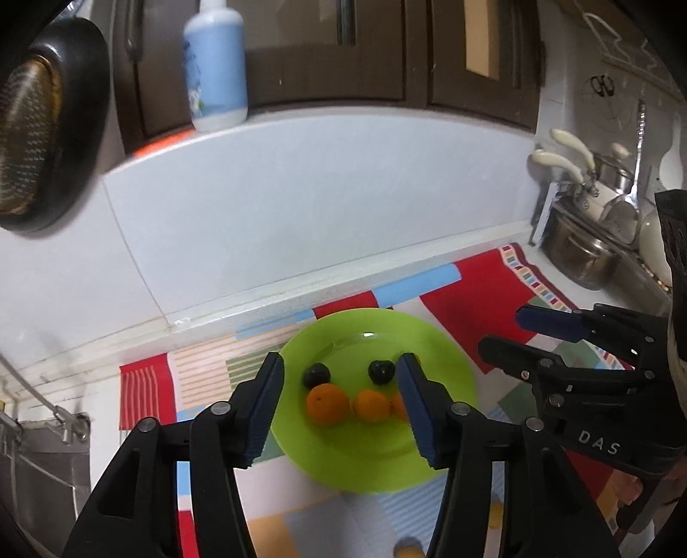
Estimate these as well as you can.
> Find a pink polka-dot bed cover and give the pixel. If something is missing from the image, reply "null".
null
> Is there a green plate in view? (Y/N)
Y
